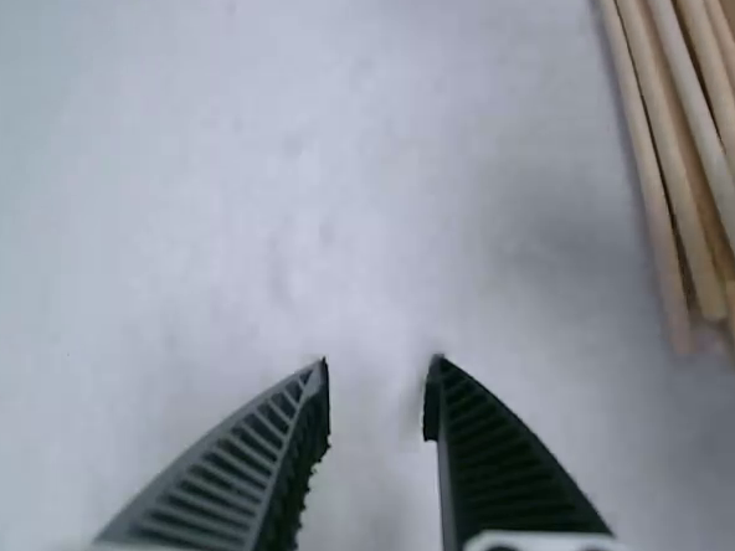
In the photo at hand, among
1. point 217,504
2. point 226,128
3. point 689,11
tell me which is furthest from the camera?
point 226,128

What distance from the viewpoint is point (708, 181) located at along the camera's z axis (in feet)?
0.48

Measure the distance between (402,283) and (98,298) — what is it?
107mm

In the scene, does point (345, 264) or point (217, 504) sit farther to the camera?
point (345, 264)

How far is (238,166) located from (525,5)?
106 millimetres

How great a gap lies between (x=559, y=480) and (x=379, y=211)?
102 mm

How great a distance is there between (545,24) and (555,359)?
0.10 metres

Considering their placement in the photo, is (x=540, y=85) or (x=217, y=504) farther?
(x=540, y=85)

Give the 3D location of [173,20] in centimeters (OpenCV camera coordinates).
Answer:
(-7.8, -10.2, 22.2)

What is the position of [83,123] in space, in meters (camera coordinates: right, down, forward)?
(-0.112, -0.060, 0.219)

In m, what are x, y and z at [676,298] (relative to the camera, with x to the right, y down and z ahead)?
(0.075, 0.006, 0.142)

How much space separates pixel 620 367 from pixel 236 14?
0.595 ft

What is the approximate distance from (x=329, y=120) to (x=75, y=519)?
0.492 ft

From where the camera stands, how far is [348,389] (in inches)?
6.32

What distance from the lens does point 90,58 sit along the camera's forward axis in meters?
0.23

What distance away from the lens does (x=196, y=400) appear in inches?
6.78

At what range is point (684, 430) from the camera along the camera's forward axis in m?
0.14

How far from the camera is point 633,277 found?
149 mm

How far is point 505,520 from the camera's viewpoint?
0.08 metres

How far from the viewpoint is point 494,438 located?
10.2 cm

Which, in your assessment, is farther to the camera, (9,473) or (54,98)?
(54,98)

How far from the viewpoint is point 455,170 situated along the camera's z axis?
0.563 ft

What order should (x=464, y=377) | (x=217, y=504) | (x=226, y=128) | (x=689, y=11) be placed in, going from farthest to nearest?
(x=226, y=128), (x=689, y=11), (x=464, y=377), (x=217, y=504)
